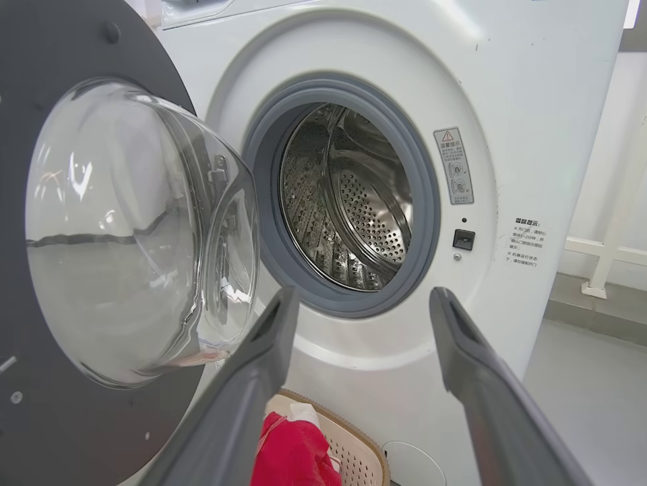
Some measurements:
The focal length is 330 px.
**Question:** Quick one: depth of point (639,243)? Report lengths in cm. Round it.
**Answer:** 99 cm or so.

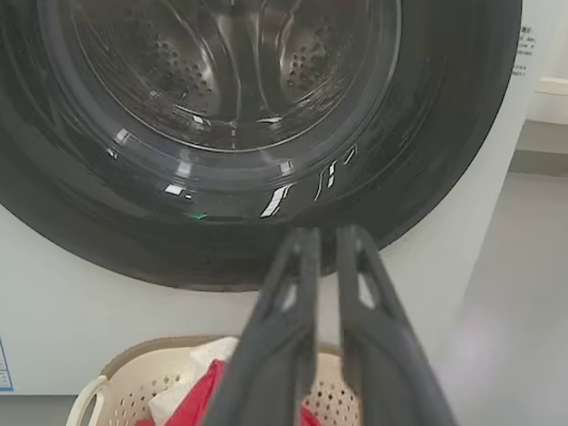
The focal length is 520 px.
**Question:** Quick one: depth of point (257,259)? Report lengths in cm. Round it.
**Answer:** 54 cm or so.

